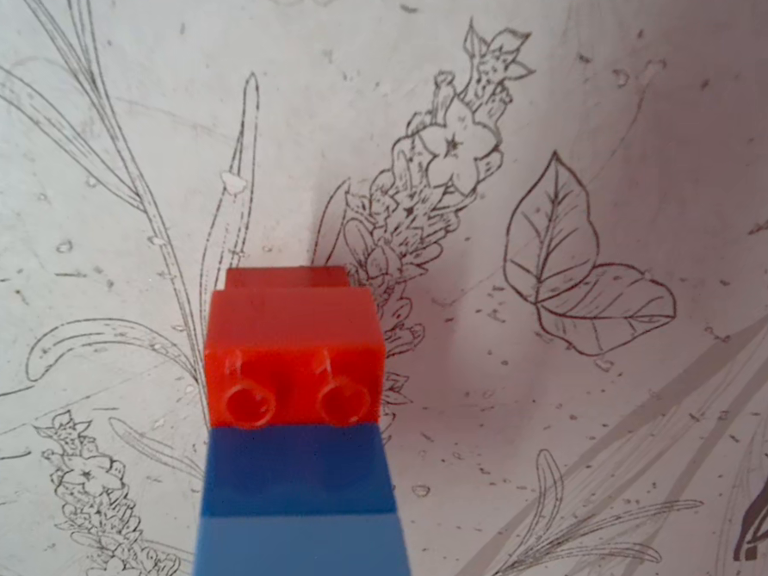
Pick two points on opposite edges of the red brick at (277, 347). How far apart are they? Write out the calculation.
Actual size ≈ 3.2 cm
Edge pixels: (205, 349), (384, 346)
Size in pixels = √((384 - 205)² + (349 - 346)²) = 179 px
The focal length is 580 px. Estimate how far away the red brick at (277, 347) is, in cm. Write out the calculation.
Depth = focal length · actual size / size in pixels = 580 · 3.2 / 179 = 10.4 cm
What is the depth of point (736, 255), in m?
0.162
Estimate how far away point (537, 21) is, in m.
0.129
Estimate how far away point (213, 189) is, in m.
0.144
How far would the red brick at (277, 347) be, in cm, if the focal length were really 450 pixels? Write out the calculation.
Depth = focal length · actual size / size in pixels = 450 · 3.2 / 179 = 8.0 cm
